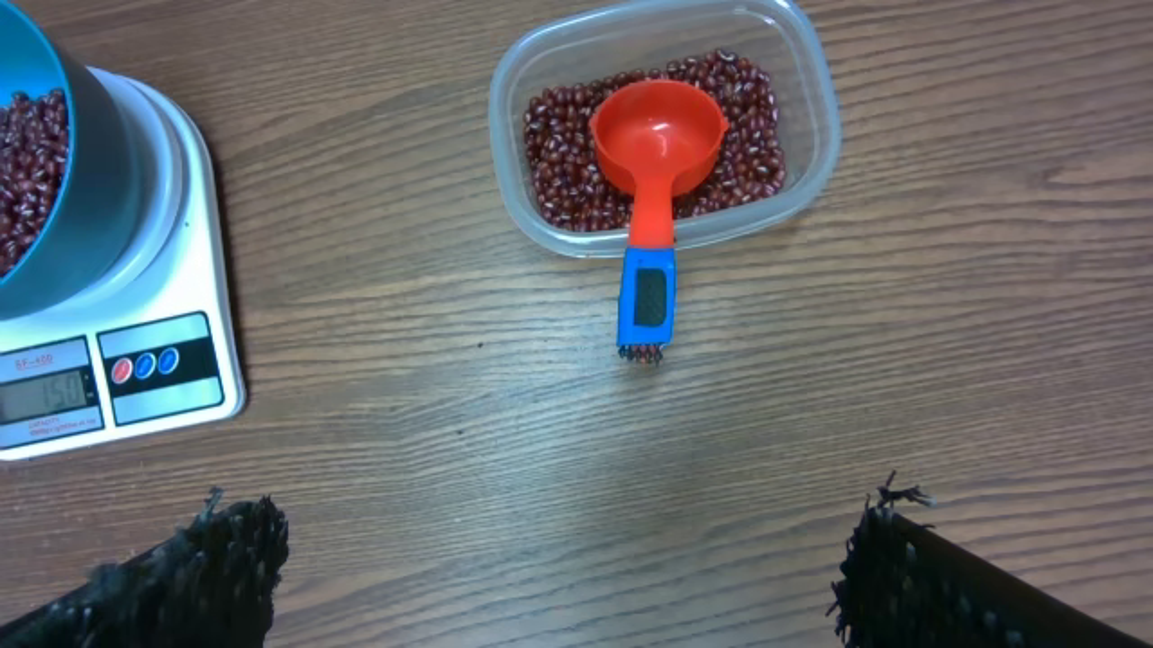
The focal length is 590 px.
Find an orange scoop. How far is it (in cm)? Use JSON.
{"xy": [658, 123], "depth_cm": 31.7}
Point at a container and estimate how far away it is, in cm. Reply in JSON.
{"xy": [626, 36], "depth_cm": 29.0}
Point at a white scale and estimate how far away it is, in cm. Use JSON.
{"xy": [118, 360], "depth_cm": 33.3}
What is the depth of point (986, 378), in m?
0.32
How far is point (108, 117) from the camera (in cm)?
28.7
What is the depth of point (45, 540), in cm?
34.5
